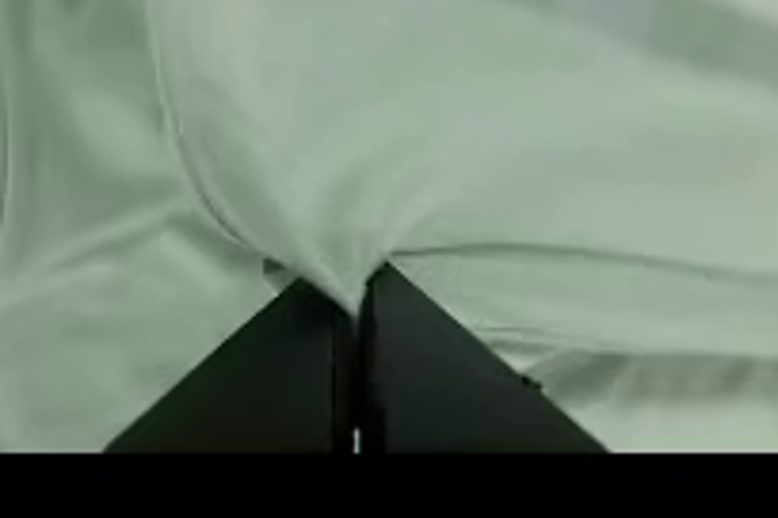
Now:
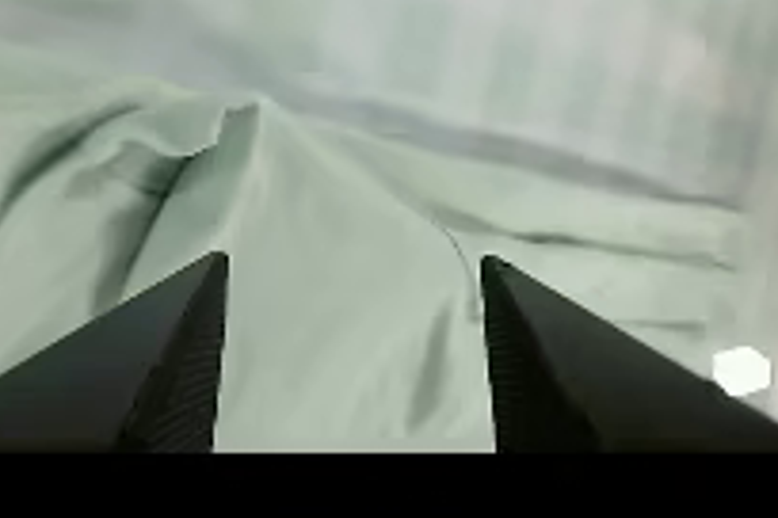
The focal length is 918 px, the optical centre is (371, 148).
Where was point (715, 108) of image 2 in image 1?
out of view
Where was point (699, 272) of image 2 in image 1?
out of view
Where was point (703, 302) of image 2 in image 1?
out of view
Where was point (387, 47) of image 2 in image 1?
[644, 20]
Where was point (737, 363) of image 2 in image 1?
out of view
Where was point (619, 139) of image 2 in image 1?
out of view
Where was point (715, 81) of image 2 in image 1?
out of view
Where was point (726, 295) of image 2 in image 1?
out of view
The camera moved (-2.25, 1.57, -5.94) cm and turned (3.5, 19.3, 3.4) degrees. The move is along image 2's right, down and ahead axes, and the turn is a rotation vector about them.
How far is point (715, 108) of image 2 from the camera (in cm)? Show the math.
Same point in image 1: out of view, so can't triangulate
Depth by eye ≈ 62.0 cm
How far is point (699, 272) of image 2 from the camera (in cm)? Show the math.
Same point in image 1: out of view, so can't triangulate
Depth by eye ≈ 65.8 cm
